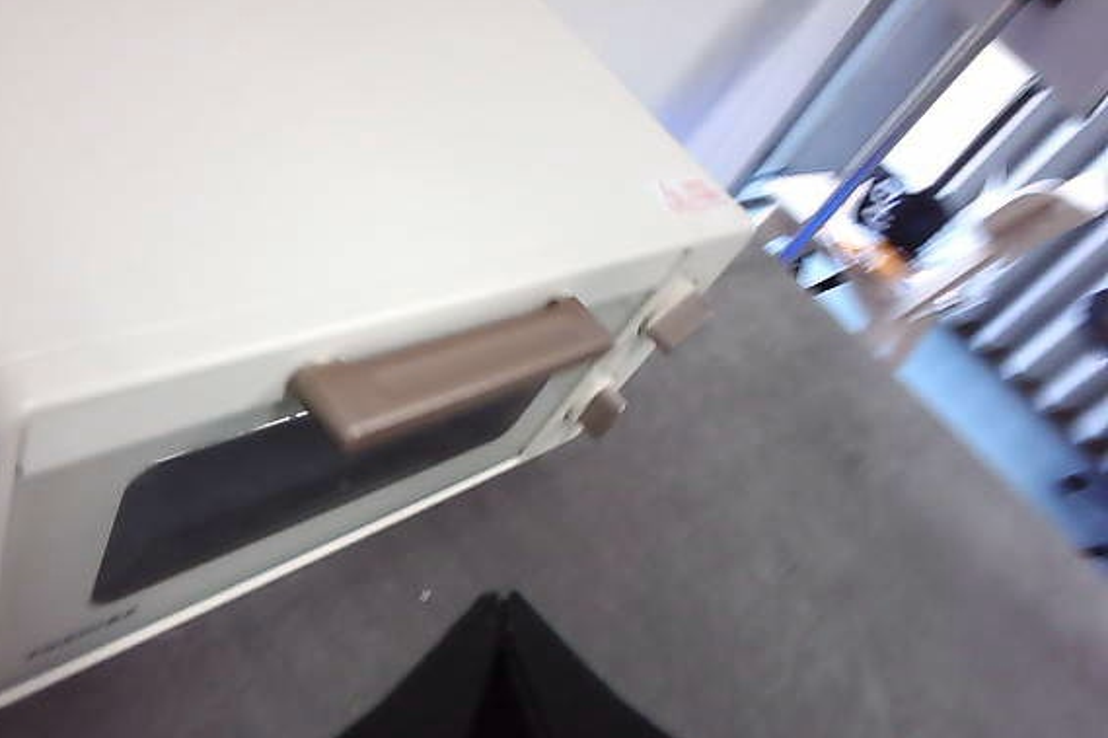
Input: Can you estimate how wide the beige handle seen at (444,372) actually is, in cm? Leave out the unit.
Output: 2.6
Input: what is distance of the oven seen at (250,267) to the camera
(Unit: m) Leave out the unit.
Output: 0.248
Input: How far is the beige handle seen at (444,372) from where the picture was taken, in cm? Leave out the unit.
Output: 28.0
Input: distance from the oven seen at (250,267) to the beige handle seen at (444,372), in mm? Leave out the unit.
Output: 67
